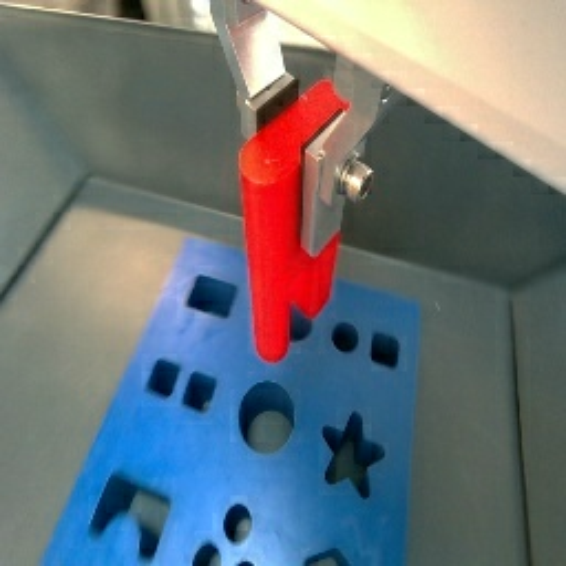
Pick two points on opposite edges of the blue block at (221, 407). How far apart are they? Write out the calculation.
Actual span ≈ 23.0 cm
Opposite edges: (114, 401), (412, 419)
Span in the image = √((412 − 114)² + (419 − 401)²) = 299 px
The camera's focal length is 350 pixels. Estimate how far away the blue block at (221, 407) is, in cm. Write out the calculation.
Depth = focal length × actual span ÷ span in the image = 350 × 23.0 ÷ 299 = 26.9 cm
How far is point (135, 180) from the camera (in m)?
0.45
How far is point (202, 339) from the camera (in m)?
0.29
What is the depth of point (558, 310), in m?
0.31
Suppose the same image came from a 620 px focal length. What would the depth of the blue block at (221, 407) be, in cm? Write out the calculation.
Depth = focal length × actual span ÷ span in the image = 620 × 23.0 ÷ 299 = 47.7 cm
